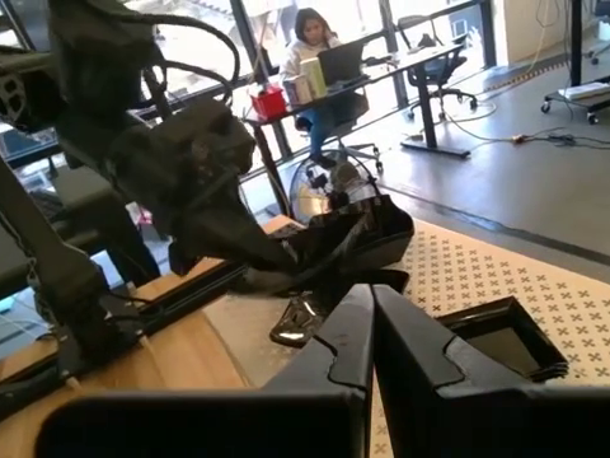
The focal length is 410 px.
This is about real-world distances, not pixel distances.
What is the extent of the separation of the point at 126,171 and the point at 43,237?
1.119 ft

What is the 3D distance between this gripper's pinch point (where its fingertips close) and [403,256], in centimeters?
28.2

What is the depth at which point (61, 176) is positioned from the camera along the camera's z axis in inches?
51.36

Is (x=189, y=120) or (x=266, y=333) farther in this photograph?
(x=266, y=333)

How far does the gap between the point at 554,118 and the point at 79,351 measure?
362.4 centimetres

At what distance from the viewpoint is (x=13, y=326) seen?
2724 millimetres

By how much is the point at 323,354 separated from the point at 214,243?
268 millimetres

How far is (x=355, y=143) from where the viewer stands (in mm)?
3897

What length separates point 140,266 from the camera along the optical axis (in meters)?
1.088

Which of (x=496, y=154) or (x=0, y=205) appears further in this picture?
(x=496, y=154)

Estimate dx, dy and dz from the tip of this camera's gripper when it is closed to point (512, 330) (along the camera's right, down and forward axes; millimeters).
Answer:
(112, 45, 141)

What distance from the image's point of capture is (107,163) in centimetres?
32.8

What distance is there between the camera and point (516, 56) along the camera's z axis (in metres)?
4.601

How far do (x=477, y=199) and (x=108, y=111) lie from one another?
2487mm

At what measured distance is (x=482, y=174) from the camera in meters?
2.734

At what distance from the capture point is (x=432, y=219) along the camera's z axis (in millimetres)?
2438

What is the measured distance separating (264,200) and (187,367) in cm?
280.0

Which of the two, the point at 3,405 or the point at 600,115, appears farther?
the point at 600,115

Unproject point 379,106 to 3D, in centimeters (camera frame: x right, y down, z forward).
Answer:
(77.1, -126.2, 418.0)

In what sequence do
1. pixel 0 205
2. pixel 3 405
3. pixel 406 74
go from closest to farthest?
1. pixel 0 205
2. pixel 3 405
3. pixel 406 74

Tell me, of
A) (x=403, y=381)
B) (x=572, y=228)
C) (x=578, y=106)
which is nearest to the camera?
(x=403, y=381)

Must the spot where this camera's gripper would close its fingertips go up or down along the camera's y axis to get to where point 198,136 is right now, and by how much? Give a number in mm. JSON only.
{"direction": "up", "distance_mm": 85}

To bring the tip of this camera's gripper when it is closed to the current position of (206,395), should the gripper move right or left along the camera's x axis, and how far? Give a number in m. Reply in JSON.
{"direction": "left", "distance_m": 0.028}

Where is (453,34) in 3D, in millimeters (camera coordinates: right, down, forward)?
(1665, -2178, 4474)

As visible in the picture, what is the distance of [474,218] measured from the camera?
2.298m

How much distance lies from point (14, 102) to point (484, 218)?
2299mm

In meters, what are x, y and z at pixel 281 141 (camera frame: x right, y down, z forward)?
(-0.193, -0.746, 3.553)
